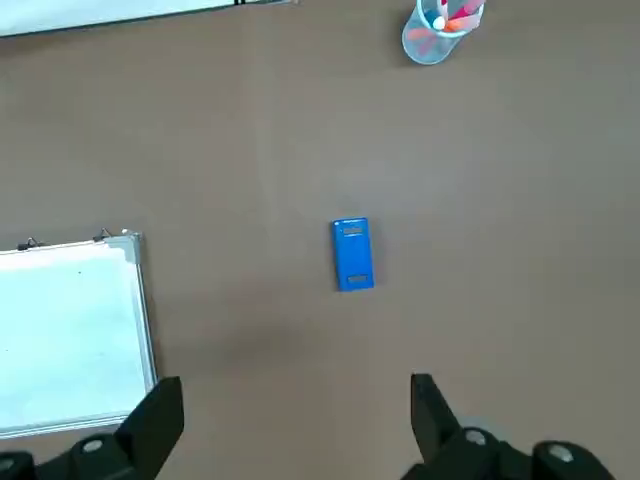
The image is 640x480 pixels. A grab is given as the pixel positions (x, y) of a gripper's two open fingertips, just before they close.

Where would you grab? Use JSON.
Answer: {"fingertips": [[329, 256], [375, 251]]}

